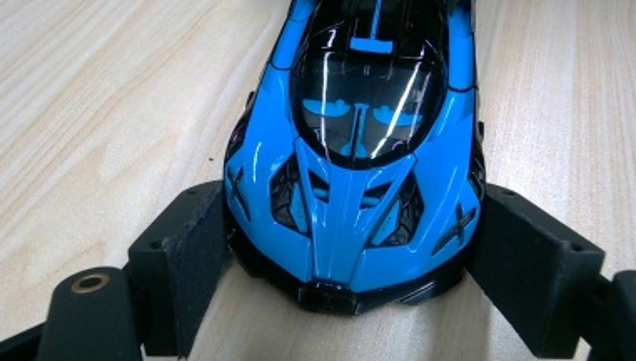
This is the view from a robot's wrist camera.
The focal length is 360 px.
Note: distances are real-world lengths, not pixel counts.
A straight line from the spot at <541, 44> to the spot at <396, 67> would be 4 inches long.
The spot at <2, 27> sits 6 inches from the camera.
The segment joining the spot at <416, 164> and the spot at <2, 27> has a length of 8 inches.
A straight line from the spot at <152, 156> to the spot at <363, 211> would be 3 inches long.
